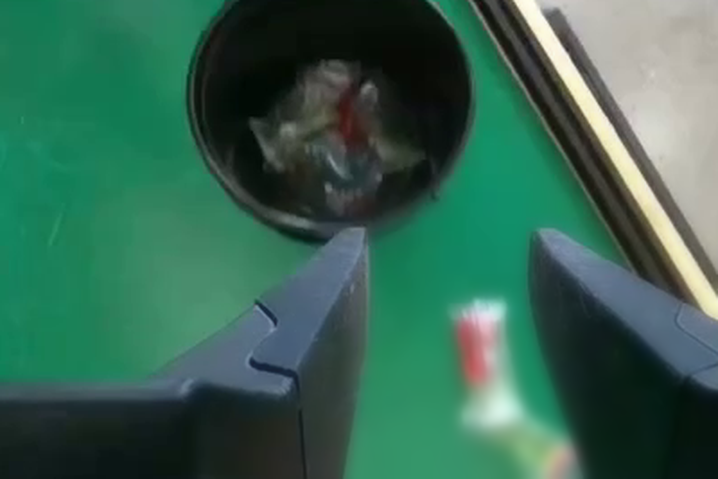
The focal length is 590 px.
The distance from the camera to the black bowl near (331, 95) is 39.5 cm.
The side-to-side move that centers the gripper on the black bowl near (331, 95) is 6.3 cm left.
